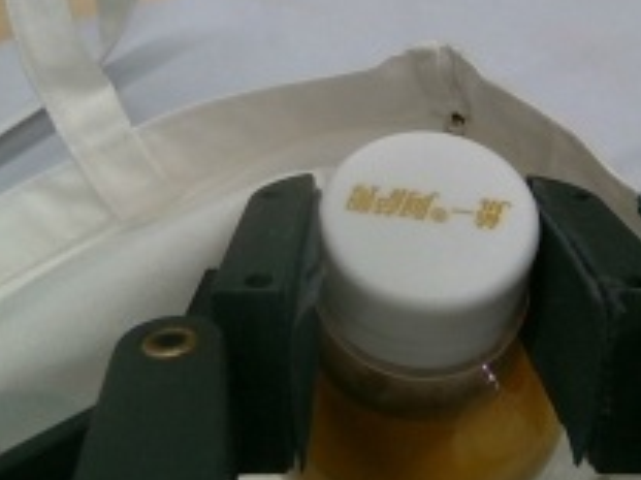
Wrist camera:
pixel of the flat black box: no flat black box visible
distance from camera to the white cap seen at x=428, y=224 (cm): 9.1
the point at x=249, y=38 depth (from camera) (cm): 35.5
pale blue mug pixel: not in the image
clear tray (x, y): can't see any clear tray
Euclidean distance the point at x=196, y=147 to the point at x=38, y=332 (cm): 8.1
